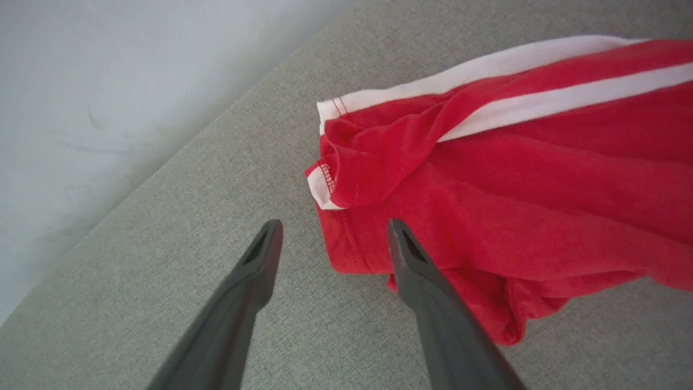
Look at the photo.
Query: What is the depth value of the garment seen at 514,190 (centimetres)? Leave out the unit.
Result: 14.7
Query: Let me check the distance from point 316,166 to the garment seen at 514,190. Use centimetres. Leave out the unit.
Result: 11.6
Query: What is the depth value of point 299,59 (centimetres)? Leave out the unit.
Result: 22.2
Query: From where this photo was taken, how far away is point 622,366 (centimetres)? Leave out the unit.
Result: 13.5
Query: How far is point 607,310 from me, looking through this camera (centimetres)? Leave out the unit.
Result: 14.1
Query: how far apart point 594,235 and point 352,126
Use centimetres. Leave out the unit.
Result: 13.9
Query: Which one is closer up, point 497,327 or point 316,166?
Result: point 497,327
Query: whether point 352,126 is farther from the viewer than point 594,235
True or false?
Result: true
